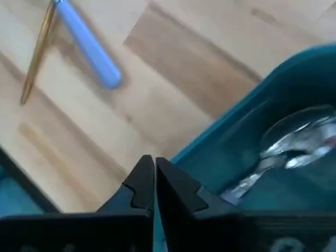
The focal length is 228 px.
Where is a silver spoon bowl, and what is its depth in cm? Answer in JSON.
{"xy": [301, 140], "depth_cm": 15.0}
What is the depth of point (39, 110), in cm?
23.2
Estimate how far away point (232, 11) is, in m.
0.155
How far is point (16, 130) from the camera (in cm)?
24.8
